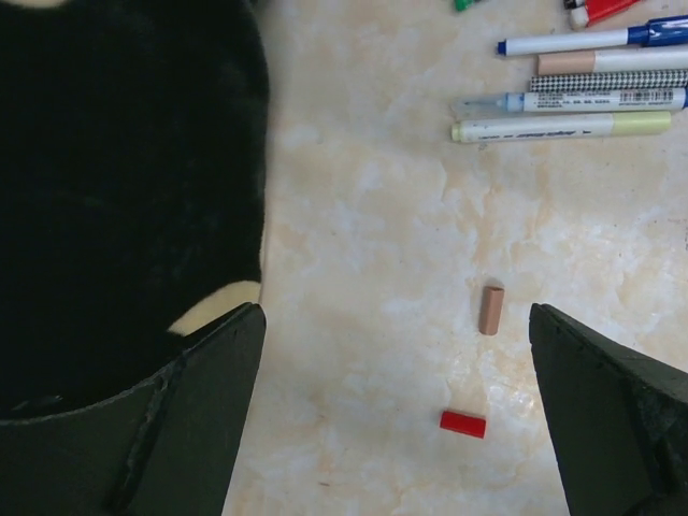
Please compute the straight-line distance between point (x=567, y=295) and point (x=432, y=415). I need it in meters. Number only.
0.124
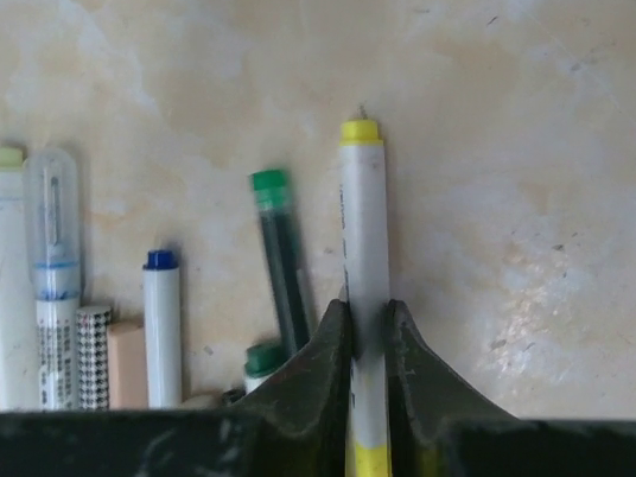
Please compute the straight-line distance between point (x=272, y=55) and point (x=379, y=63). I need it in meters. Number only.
0.030
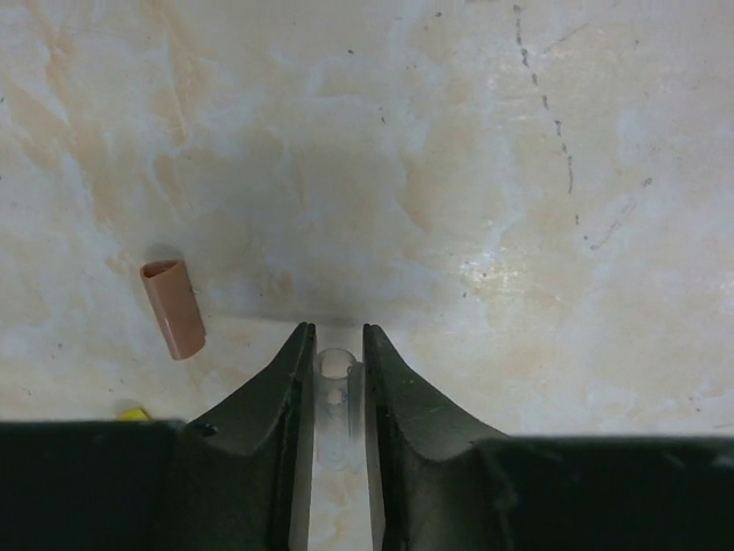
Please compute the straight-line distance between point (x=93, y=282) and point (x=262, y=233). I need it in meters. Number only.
0.060
